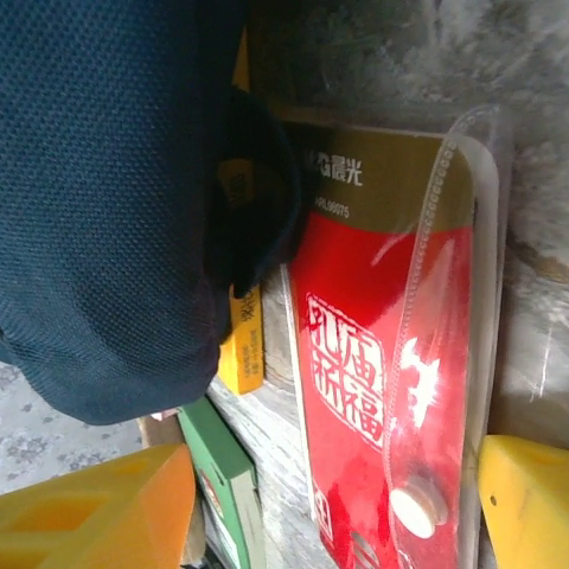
### The red packet at x=381, y=272 never gets reached by a sideways scan starting at the image centre if the scan goes which way, left or right? Answer in JSON.
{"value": "left"}

### Relative to the bag at x=102, y=245, is the camera's pointing error a rightward one? Answer in JSON.
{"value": "yes"}

### Which direction should the yellow book at x=241, y=360 be nudged, right or left, to bring it sideways toward the red packet at x=381, y=272 in the picture? Answer in JSON.
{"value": "right"}

### The bag at x=102, y=245 would vanish from the frame earliest under a pan in which direction, left or right? Answer in JSON.
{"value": "right"}

### If I tell someone to run a cable straight from the camera to one object, which needs more cable, the yellow book at x=241, y=360 or the red packet at x=381, y=272? Answer in JSON.
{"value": "the yellow book"}

### Suppose the red packet at x=381, y=272 and the yellow book at x=241, y=360 traded spots. Would the red packet at x=381, y=272 then be nearer the camera than the yellow book at x=241, y=360? Answer in JSON.
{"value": "no"}

